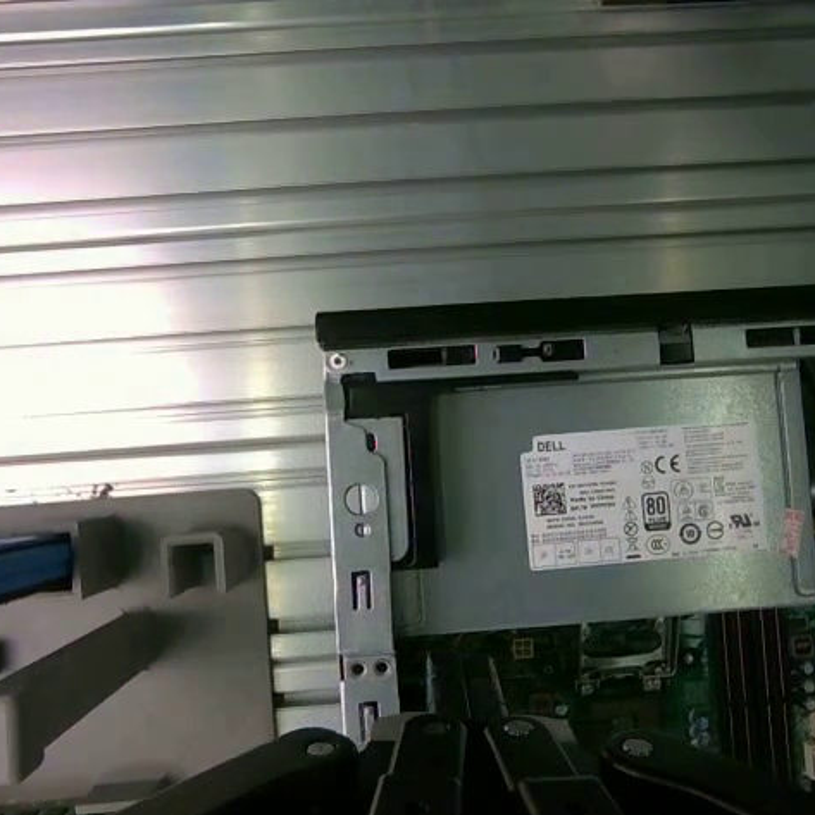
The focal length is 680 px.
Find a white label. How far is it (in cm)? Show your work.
Location: (634, 495)
Edge pixels: (524, 504), (759, 484)
Size in pixels = √((759 - 524)² + (504 - 484)²) = 236 px
Actual size ≈ 7.7 cm
Depth = focal length × actual size / size in pixels = 680 × 7.7 / 236 = 22.2 cm
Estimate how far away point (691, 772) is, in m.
0.096
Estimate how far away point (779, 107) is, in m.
0.390
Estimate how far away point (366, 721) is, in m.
0.196
